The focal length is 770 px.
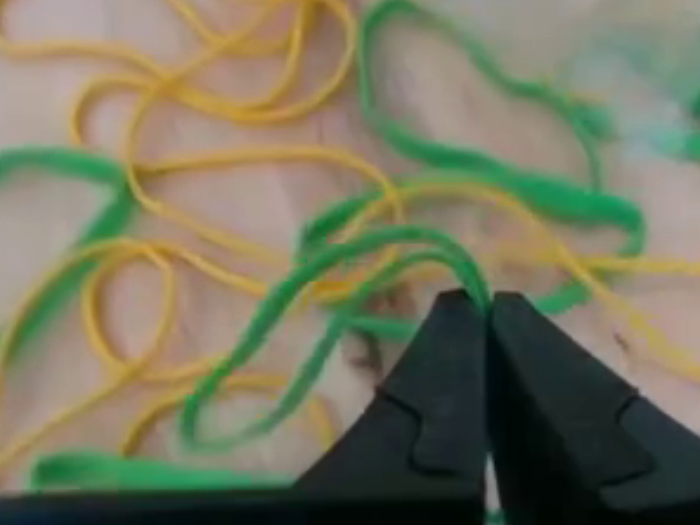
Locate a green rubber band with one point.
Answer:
(386, 329)

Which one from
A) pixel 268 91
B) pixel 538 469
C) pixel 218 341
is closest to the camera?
pixel 538 469

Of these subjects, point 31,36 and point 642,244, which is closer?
point 642,244

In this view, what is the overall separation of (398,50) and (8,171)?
0.313ft

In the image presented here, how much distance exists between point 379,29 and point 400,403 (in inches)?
5.39

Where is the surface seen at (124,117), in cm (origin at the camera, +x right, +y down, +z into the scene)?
(-5.3, -3.5, 18.6)

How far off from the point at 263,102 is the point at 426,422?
0.419 feet

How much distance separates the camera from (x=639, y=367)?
0.507ft

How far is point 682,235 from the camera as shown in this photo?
164 mm

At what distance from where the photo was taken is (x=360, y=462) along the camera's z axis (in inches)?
2.50

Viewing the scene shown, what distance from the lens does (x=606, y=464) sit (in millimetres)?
63

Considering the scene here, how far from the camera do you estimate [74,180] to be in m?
0.181

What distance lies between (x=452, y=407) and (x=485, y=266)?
0.095 m

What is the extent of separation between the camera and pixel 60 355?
16.5 cm

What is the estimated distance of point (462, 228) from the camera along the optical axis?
16.8cm

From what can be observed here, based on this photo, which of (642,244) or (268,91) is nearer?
(642,244)

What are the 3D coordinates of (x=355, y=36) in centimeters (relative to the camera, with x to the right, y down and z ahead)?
(0.2, -5.6, 18.9)

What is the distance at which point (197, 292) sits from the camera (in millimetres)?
168
